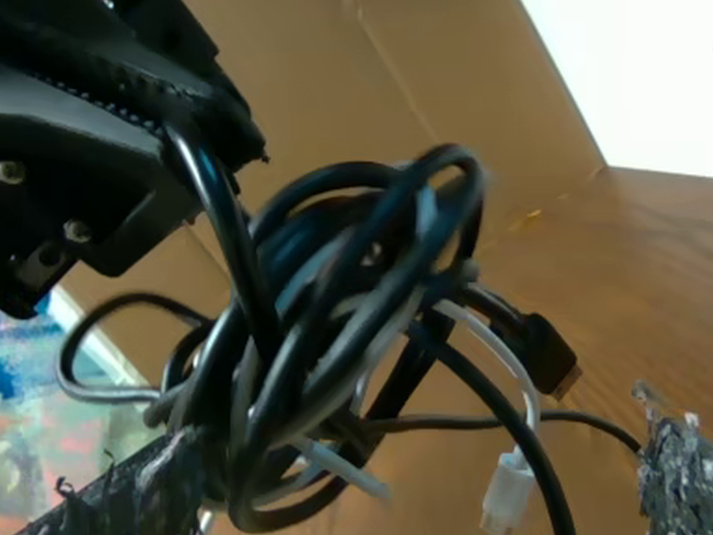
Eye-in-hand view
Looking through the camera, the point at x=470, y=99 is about 92 cm away.
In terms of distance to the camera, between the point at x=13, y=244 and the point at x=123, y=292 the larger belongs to the point at x=123, y=292.
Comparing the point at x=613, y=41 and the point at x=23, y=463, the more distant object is the point at x=23, y=463.
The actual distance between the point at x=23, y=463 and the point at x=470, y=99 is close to 90 cm.
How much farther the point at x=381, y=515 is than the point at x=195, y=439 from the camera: 47 cm.
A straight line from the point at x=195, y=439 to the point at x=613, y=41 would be 81 cm long.
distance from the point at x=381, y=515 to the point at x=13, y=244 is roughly 48 cm
